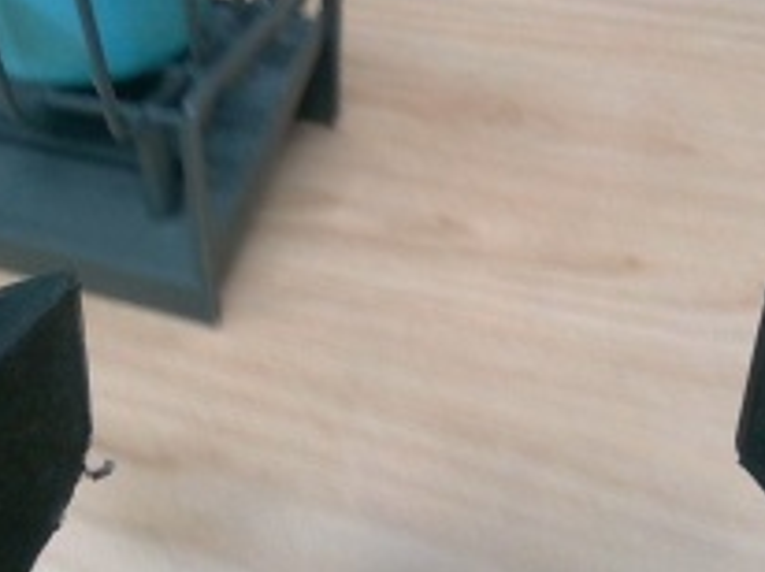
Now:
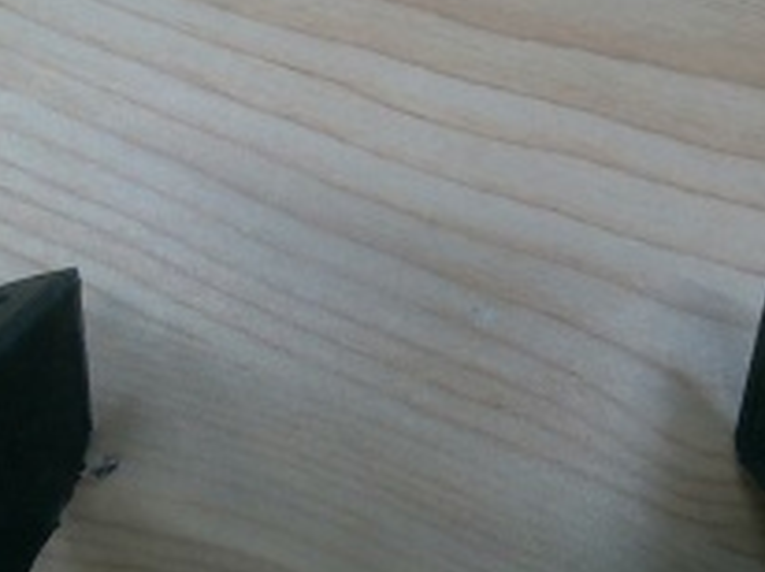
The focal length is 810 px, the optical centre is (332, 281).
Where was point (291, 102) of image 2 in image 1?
out of view
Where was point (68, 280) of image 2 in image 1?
on the gripper
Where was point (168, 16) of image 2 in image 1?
out of view
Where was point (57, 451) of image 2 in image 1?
on the gripper
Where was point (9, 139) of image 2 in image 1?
out of view
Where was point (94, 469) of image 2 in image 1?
moved
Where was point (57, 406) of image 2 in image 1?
on the gripper
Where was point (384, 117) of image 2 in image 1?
out of view
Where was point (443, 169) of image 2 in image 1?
out of view
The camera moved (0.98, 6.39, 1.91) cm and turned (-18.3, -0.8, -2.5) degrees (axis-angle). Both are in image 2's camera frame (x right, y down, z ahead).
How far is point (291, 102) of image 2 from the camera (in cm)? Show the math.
Same point in image 1: out of view, so can't triangulate
Estimated depth ≈ 12.7 cm
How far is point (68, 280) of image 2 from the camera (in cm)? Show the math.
Same point in image 1: it moves with the camera, so can't triangulate
Estimated depth ≈ 8.8 cm
